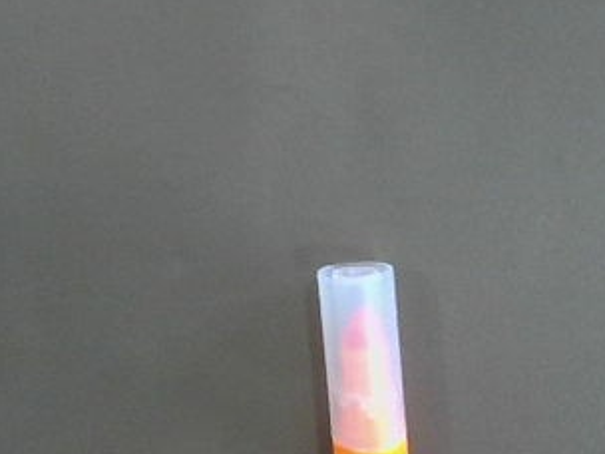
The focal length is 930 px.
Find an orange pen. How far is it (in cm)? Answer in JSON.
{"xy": [355, 293], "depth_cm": 19.3}
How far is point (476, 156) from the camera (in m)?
0.198
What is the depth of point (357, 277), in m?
0.193
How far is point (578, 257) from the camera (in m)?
0.200
